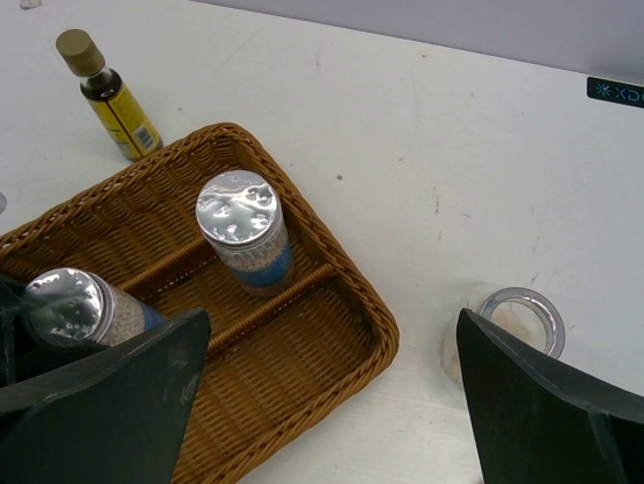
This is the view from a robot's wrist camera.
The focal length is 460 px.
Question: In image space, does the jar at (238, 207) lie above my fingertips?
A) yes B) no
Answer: A

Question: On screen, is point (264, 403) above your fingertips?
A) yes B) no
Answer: B

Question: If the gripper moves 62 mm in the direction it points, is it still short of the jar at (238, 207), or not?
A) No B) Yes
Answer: B

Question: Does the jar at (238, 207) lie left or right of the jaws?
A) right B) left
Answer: B

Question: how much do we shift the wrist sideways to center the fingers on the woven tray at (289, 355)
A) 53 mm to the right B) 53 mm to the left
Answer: B

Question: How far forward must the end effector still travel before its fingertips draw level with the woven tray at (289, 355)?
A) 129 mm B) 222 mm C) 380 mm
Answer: A

